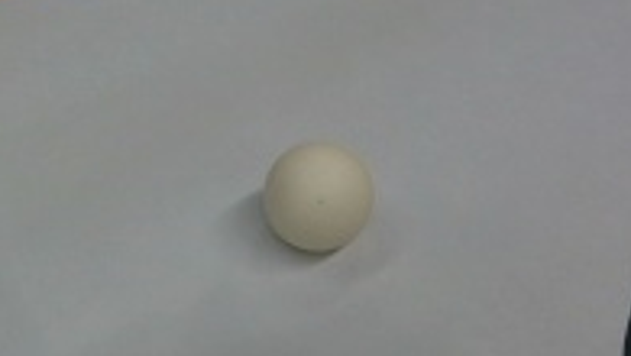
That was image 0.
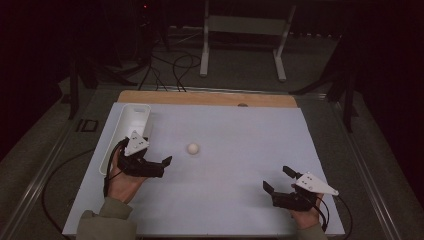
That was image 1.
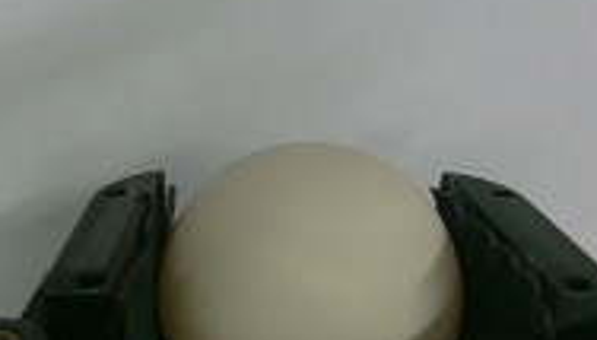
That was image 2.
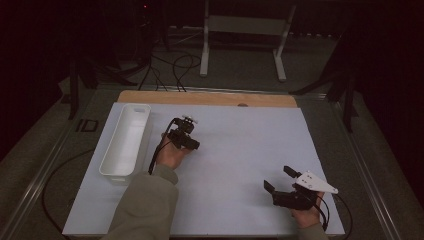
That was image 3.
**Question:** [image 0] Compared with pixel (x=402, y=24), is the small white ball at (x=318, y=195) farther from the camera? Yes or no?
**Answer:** No

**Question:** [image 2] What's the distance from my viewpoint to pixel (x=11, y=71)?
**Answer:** 0.146 m

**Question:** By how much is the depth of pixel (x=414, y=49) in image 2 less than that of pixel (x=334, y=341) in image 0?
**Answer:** 0.084 m

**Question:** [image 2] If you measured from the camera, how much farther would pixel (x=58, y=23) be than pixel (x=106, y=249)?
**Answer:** 0.068 m

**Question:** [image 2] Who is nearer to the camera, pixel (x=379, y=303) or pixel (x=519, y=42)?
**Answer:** Pixel (x=379, y=303)

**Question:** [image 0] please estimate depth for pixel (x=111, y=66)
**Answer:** 0.334 m

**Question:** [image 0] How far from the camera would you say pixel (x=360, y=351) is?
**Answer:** 0.242 m

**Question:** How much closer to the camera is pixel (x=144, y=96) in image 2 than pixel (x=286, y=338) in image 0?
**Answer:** 0.094 m

